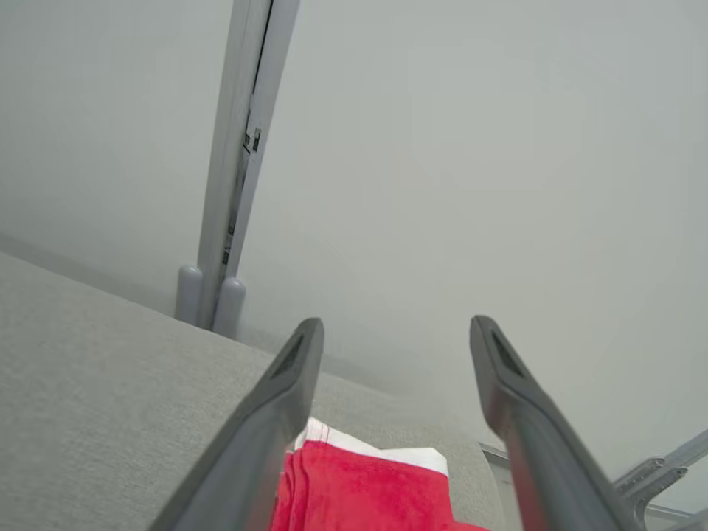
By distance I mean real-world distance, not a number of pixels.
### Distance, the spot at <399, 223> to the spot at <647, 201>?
approx. 29.3 cm

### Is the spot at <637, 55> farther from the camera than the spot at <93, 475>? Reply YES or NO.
YES

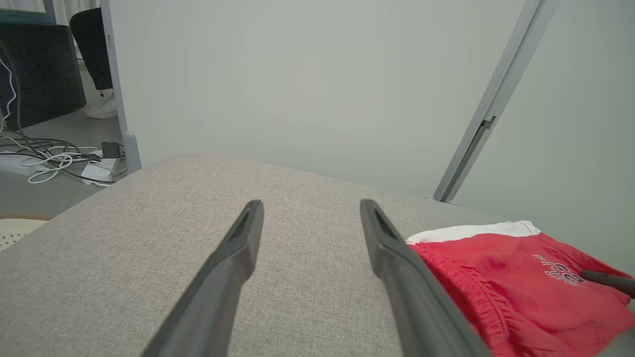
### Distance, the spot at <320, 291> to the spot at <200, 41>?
approx. 67.1 cm

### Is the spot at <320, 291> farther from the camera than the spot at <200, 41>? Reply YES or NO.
NO

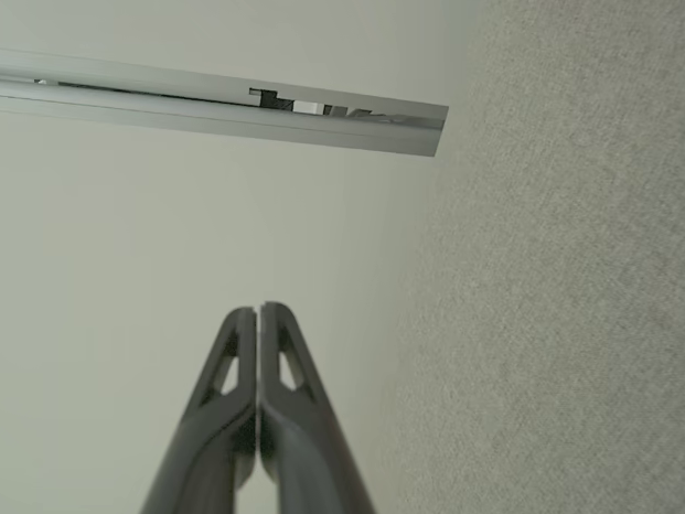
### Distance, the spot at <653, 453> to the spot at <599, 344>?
approx. 4.2 cm

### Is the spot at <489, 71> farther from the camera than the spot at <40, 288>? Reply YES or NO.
NO

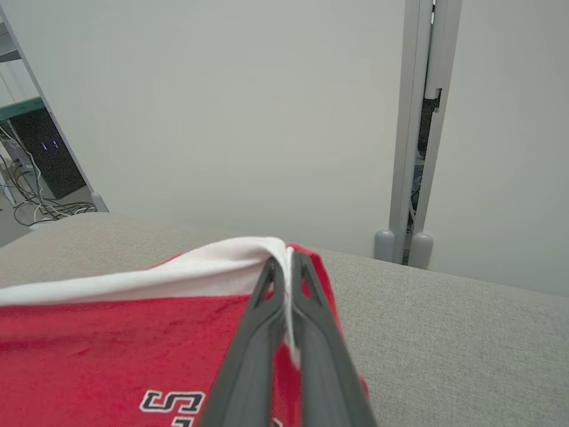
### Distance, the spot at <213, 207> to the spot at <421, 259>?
approx. 52.6 cm

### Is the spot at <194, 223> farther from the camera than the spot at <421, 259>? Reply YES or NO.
YES

